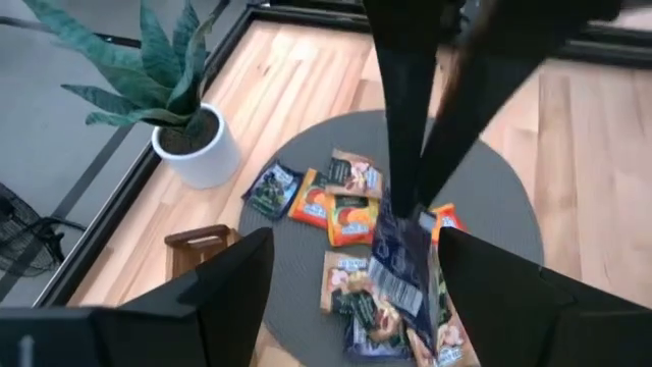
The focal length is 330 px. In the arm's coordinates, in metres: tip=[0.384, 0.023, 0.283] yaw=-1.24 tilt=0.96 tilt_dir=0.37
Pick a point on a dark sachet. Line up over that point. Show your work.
Dark sachet: pixel (401, 245)
Where the gripper would land: (354, 362)
Gap right in the picture: about 0.016 m
Gap up in the picture: about 0.004 m
Picture right, in the arm's axes = (cos(yaw), sin(yaw)) = (cos(-1.24), sin(-1.24)) = (0.325, -0.946)
Picture up, in the arm's axes = (-sin(yaw), cos(yaw)) = (0.946, 0.325)
Move = gap right * picture right + gap up * picture up = 0.016 * (0.325, -0.946) + 0.004 * (0.946, 0.325) = (0.009, -0.014) m
Goal = tip + move = (0.384, 0.023) + (0.009, -0.014) = (0.393, 0.009) m
Distance to move = sqrt(0.009^2 + (-0.014)^2) = 0.017 m
Lined up already (within 0.02 m)? 0.017 < 0.02, so yes
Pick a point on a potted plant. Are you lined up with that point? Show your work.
Potted plant: pixel (155, 76)
Where the gripper would land: (354, 362)
Gap right in the picture: about -0.200 m
Gap up in the picture: about 0.246 m
Picture right, in the arm's axes = (cos(yaw), sin(yaw)) = (cos(-1.24), sin(-1.24)) = (0.325, -0.946)
Picture up, in the arm's axes = (-sin(yaw), cos(yaw)) = (0.946, 0.325)
Move = gap right * picture right + gap up * picture up = -0.200 * (0.325, -0.946) + 0.246 * (0.946, 0.325) = (0.168, 0.269) m
Goal = tip + move = (0.384, 0.023) + (0.168, 0.269) = (0.552, 0.292) m
Distance to move = sqrt(0.168^2 + 0.269^2) = 0.317 m
Lined up (within 0.02 m)? 0.317 >= 0.02, so no
